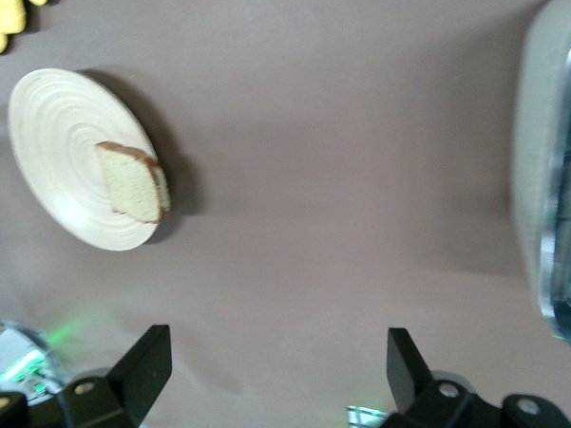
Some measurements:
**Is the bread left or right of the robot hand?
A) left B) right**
A) left

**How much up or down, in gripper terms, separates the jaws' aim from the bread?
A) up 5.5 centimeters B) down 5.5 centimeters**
A) up 5.5 centimeters

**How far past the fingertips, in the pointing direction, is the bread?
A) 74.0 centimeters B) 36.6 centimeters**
B) 36.6 centimeters

